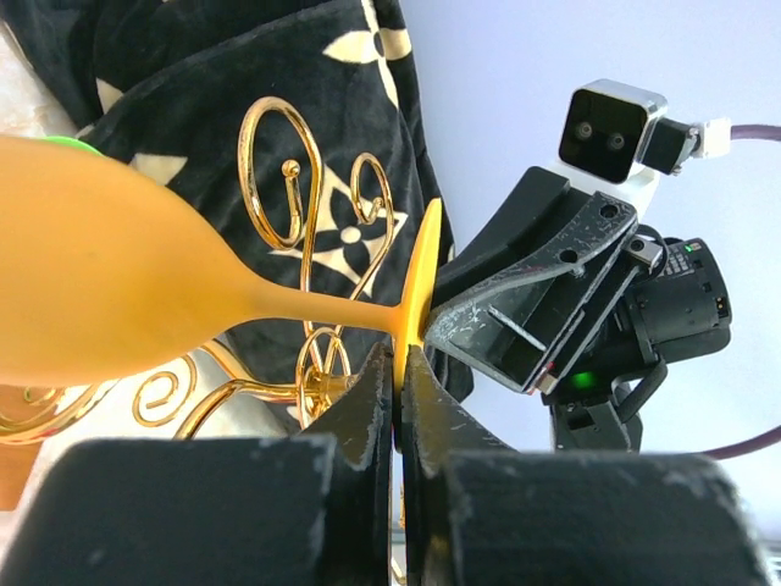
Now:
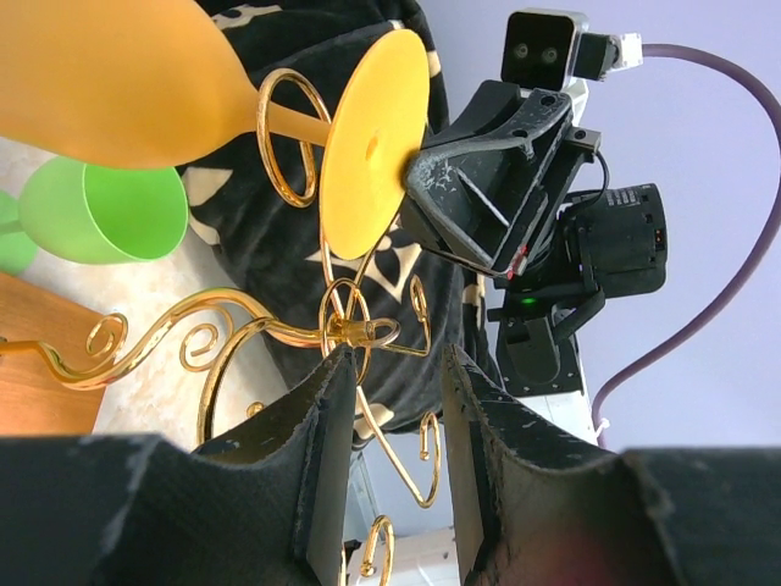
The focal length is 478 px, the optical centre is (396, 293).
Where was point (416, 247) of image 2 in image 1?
[388, 237]
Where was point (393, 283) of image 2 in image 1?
[362, 276]
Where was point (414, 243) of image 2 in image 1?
[387, 235]
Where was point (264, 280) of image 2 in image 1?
hidden
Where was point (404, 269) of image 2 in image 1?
[374, 260]
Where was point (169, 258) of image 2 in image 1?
hidden
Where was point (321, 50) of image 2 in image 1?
[283, 26]
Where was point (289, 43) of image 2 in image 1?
[247, 17]
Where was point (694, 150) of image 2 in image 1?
hidden
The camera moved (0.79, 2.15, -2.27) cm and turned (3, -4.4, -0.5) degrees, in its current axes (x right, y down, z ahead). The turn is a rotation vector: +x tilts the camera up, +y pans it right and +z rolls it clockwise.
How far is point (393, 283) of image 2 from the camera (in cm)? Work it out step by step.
Match in image 1: (362, 276)
Lens distortion: small
Corrected for the turn = (362, 276) rotated by (-3, 4.4, 0.5) degrees = (399, 301)
Disparity in y = 301 - 283 = 18 px
Pixels from centre = 301 - 293 = 8 px
Depth = (focal length * move down - pixels from centre * move ahead) / disparity = (478 * 2.15 - 8 * (-2.27)) / 18 = (1027.7 - (-18.16)) / 18 = 1045.86 / 18 = 58.1 cm
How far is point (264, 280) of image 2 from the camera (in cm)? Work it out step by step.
Match in image 1: hidden, so can't triangulate
Depth ≈ 57.9 cm
